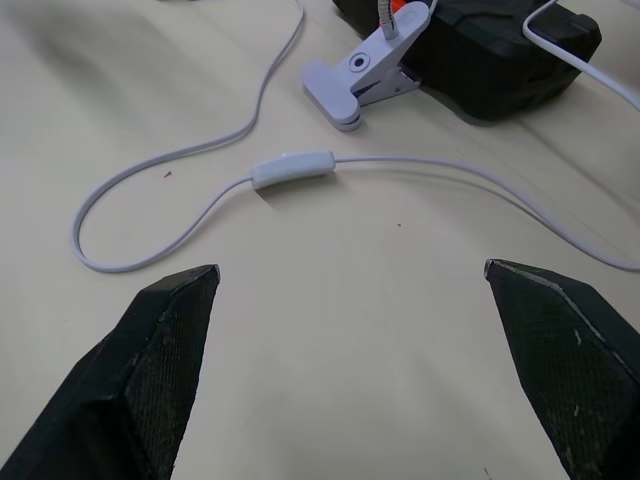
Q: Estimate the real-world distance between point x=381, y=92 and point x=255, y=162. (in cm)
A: Best guess: 12.6 centimetres.
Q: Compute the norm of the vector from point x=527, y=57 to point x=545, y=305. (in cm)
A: Just about 27.1 centimetres.
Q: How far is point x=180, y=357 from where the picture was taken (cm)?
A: Roughly 7.5 centimetres.
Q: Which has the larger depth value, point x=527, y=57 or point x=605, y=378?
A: Point x=527, y=57 is the more distant one.
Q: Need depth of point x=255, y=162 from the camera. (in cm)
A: About 28.4 centimetres from the camera.
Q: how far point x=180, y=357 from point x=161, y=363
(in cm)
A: I'd say 0.8 centimetres.
